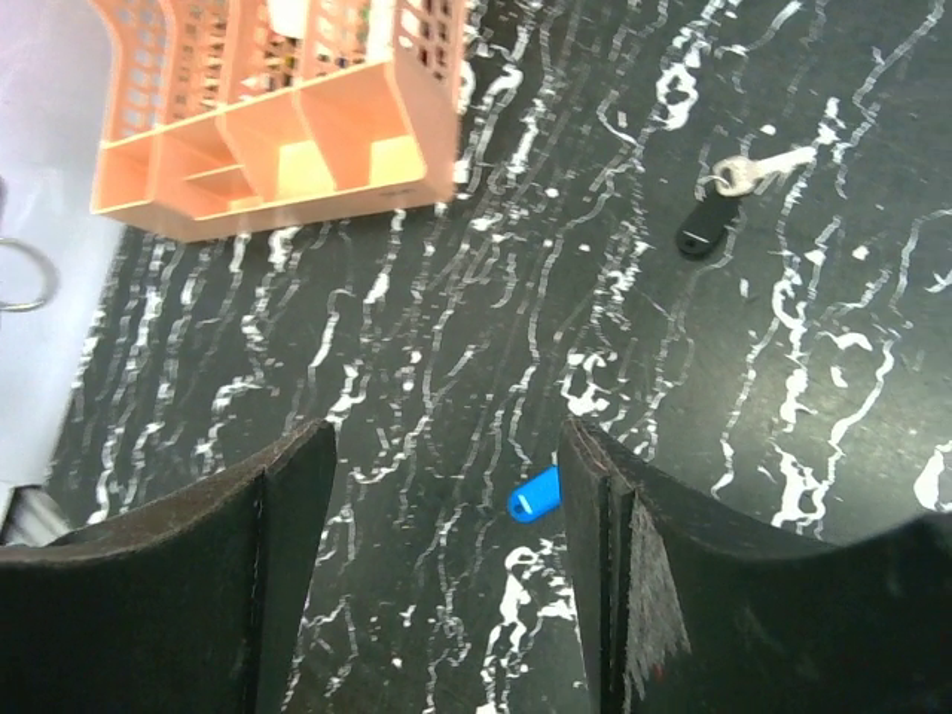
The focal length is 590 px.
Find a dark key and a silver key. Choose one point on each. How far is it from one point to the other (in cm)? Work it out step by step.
Dark key: pixel (711, 216), depth ~ 34.4 cm
Silver key: pixel (738, 174), depth ~ 34.4 cm
Difference across the image ~ 2.9 cm
Depth difference = 34.4 - 34.4 = 0.0 cm
Distance = sqrt(difference across the image**2 + depth difference**2) = sqrt(2.9**2 + 0.0**2) = 2.9 cm
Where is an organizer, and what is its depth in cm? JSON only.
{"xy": [246, 127], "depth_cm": 46.0}
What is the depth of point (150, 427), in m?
0.582
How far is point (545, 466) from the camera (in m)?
0.380
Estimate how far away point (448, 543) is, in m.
0.405
